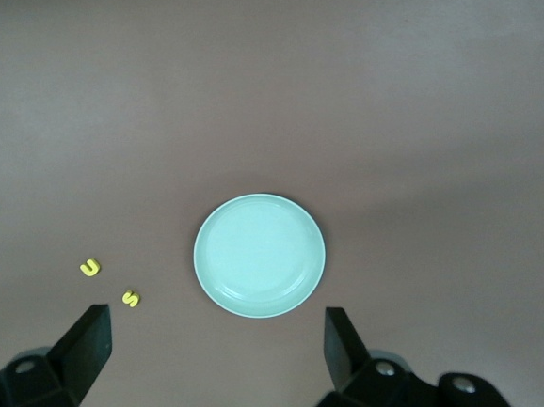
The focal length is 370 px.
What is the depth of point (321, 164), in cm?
54.7
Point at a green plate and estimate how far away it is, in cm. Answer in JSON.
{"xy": [261, 255], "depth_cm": 56.9}
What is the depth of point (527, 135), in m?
0.539
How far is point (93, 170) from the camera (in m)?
0.549
